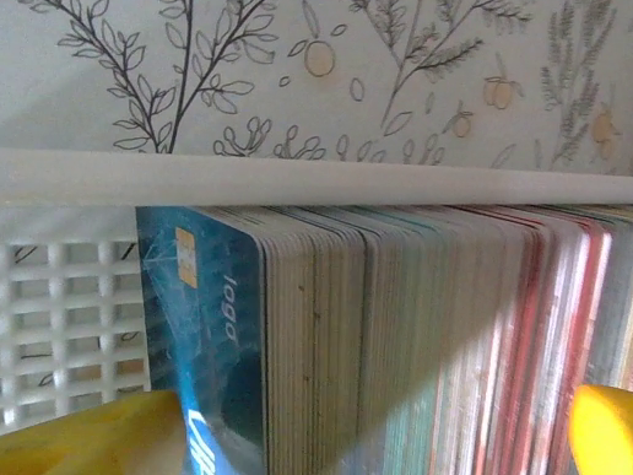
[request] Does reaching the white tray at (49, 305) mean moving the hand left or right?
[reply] Left
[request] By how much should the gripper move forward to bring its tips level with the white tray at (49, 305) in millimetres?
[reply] About 19 mm
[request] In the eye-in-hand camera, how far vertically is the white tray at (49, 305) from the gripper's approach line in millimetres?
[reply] Up by 12 mm
